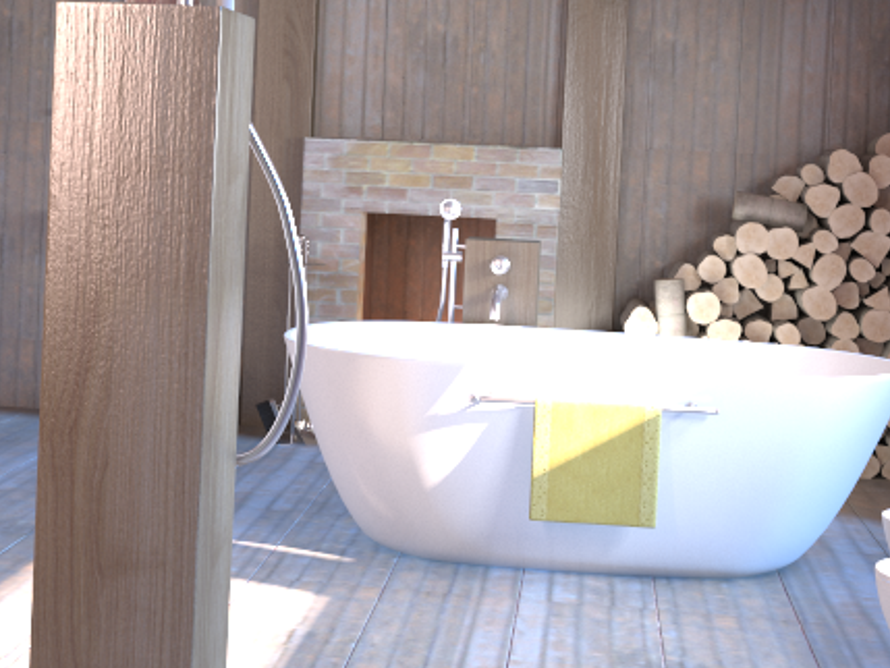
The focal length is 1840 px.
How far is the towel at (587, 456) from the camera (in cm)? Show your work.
Edge pixels: (532, 464), (658, 464)
True span ≈ 36.9 cm
Span in the image = 658 − 532 = 126 px
Distance from the camera = focal length × true span / span in the image = 1840 × 36.9 / 126 = 538.9 cm
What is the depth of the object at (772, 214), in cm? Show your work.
Edge pixels: (732, 208), (813, 219)
True span ≈ 33.6 cm
Span in the image = √((813 − 732)² + (219 − 208)²) = 82 px
Distance from the camera = focal length × true span / span in the image = 1840 × 33.6 / 82 = 754.0 cm
